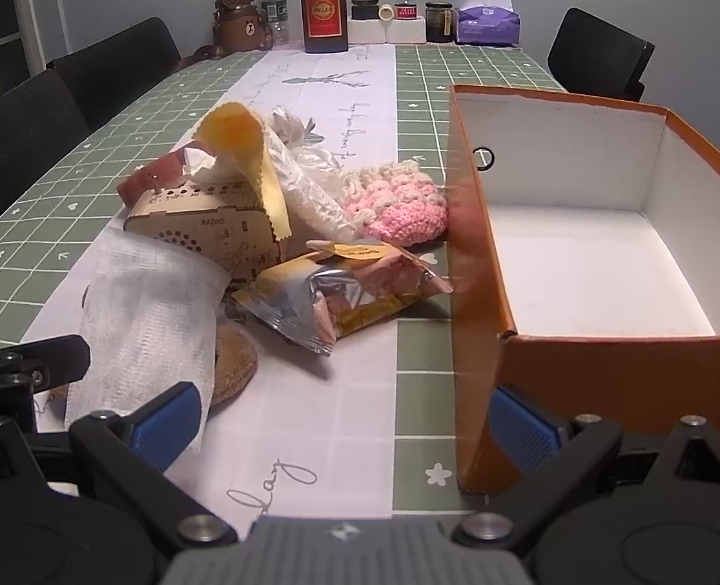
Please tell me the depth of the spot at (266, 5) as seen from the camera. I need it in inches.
About 40.1 in
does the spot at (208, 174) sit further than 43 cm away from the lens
Nope
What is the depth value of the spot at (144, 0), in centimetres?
About 103.1 cm
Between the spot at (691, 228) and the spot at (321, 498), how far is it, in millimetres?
About 358 mm
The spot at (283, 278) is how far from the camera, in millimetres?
About 309 mm
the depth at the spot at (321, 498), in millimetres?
About 234 mm
